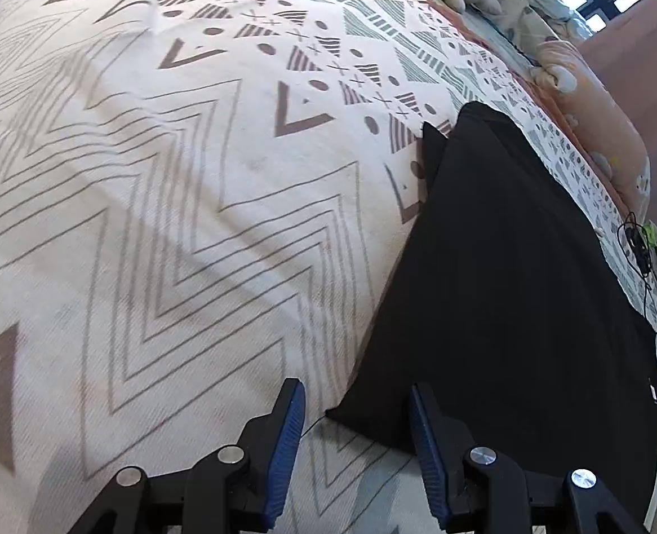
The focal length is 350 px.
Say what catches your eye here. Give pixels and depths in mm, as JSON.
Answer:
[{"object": "black garment", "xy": [496, 287], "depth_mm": 189}, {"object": "bedspread", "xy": [129, 201], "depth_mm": 111}, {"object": "peach cushion", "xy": [597, 117], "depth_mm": 736}]

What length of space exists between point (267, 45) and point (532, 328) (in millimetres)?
257

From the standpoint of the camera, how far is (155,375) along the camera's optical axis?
96 mm

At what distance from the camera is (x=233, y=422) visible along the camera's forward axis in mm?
102

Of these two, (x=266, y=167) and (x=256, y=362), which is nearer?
(x=256, y=362)

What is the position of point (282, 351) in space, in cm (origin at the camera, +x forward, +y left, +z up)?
(12.2, 1.7, -3.0)

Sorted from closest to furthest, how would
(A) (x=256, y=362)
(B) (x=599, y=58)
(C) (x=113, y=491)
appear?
(C) (x=113, y=491)
(A) (x=256, y=362)
(B) (x=599, y=58)

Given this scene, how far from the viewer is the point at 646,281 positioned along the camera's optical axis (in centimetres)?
63.6

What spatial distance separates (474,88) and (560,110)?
0.582 metres

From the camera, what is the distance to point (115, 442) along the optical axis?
8.0cm

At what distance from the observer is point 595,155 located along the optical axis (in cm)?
78.6

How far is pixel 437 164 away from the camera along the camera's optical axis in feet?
0.754

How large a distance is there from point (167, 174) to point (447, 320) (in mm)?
142

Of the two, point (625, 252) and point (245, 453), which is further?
point (625, 252)

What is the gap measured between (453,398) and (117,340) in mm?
137

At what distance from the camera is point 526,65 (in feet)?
3.098

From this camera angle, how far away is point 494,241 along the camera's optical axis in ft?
0.684

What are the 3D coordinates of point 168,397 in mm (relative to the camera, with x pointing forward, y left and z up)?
(95, 51, -39)
